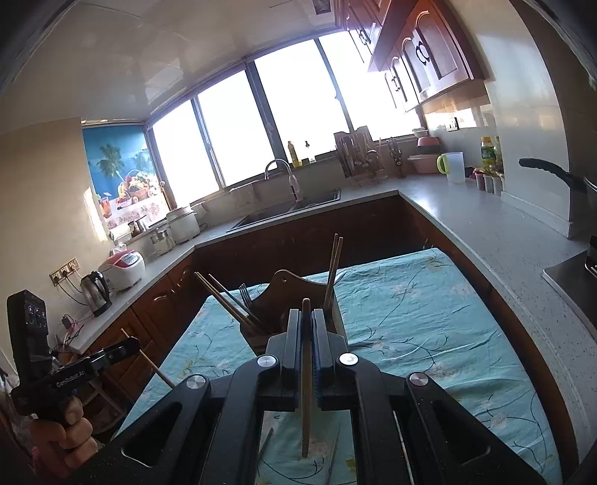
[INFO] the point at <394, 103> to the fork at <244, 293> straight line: 1.74 m
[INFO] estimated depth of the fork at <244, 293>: 0.37 m
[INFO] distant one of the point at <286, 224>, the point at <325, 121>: the point at <325, 121>
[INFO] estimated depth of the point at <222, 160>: 1.99 m
